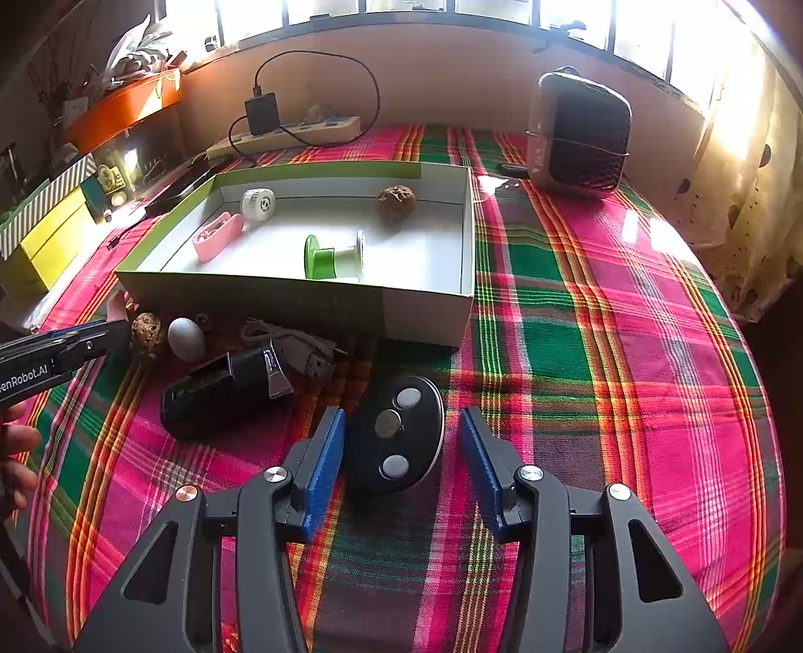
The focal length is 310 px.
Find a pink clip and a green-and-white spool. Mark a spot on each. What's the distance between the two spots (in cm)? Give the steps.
Pink clip: at (217, 242), depth ~ 19.8 cm
Green-and-white spool: at (334, 257), depth ~ 15.4 cm
Gap across the image ~ 10.9 cm
Depth gap = 19.8 - 15.4 = 4.4 cm
Straight-line distance = sqrt(gap across the image**2 + depth gap**2) = sqrt(10.9**2 + 4.4**2) = 11.8 cm
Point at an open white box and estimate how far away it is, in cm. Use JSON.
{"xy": [427, 302], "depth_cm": 12.7}
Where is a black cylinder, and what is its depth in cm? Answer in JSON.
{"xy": [221, 395], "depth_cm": 11.2}
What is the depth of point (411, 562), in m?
0.090
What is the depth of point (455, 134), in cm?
39.5
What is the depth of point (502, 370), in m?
0.139
